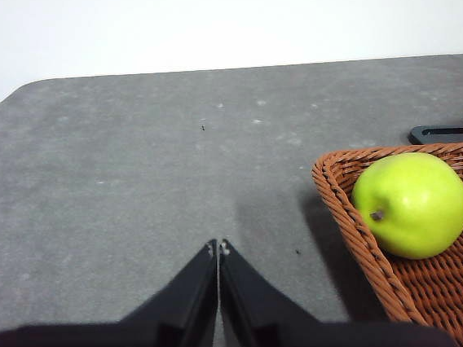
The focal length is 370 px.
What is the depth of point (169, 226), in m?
0.333
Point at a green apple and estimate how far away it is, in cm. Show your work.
Pixel: (413, 204)
Edges: (382, 158), (446, 248)
Apparent span = √((446 − 382)² + (248 − 158)²) = 110 px
Real span ≈ 7.2 cm
Depth = focal length × real span / apparent span = 370 × 7.2 / 110 = 24.2 cm
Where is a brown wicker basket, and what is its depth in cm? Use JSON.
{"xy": [342, 202], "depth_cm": 24.7}
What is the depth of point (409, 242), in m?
0.237
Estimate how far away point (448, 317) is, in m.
0.228
